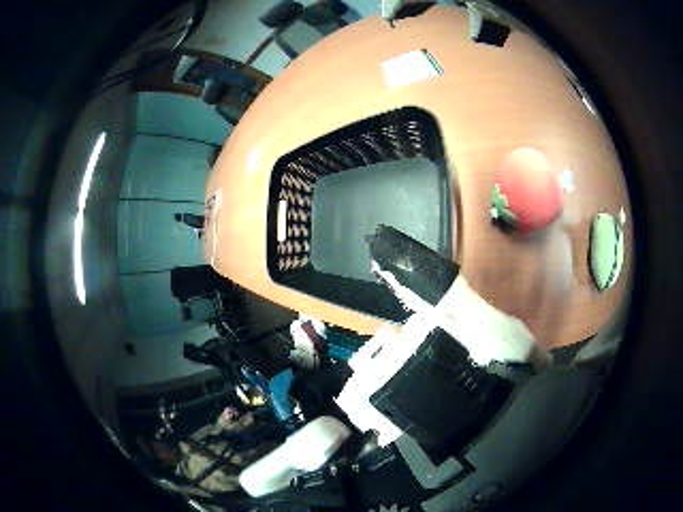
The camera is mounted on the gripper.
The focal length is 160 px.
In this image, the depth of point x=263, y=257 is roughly 663 mm.
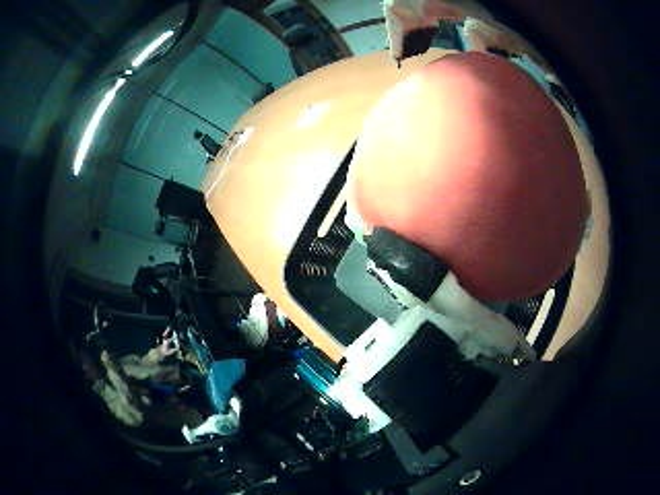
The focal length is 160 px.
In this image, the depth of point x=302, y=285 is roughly 258 mm.
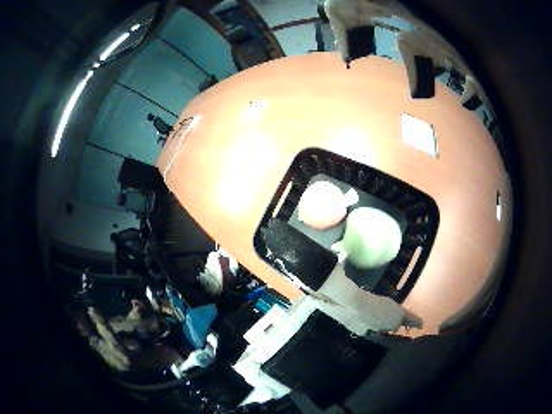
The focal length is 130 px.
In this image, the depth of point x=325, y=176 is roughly 393 mm.
